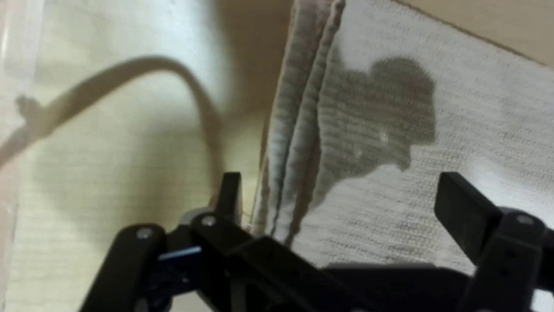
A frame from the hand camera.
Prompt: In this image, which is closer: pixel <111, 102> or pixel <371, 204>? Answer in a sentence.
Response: The closer one is pixel <111, 102>.

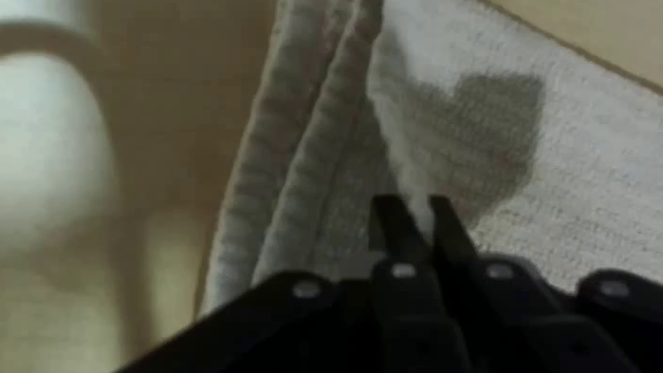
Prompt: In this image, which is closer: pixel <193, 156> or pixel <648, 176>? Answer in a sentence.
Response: The closer one is pixel <193, 156>.

